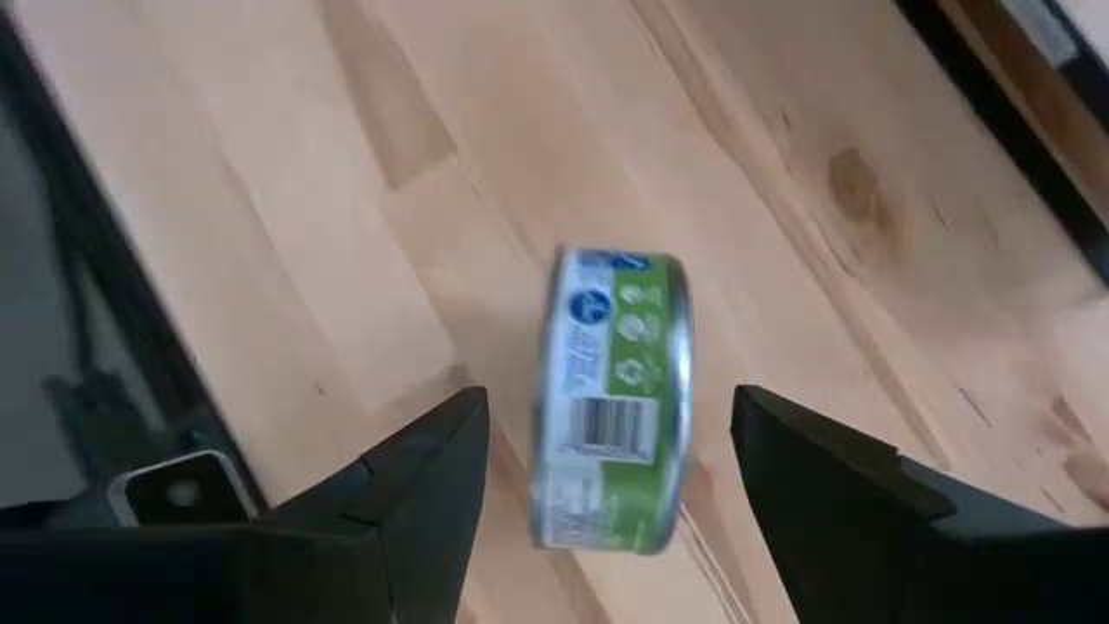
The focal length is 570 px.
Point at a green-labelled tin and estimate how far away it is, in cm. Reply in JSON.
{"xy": [610, 427], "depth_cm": 12.2}
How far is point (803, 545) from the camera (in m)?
0.081
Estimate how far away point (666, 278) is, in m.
0.133
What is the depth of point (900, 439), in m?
0.197
